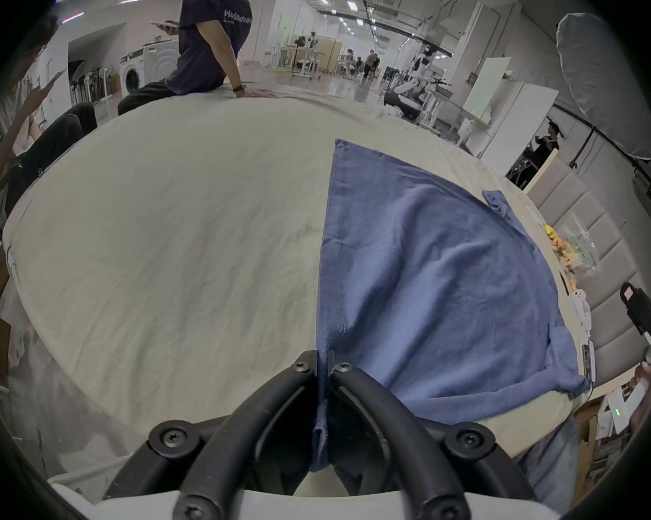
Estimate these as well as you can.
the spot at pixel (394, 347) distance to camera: 6.6 inches.
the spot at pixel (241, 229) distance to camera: 8.2 inches.
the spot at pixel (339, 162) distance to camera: 13.3 inches.
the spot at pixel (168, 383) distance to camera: 4.3 inches.
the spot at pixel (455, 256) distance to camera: 10.4 inches.
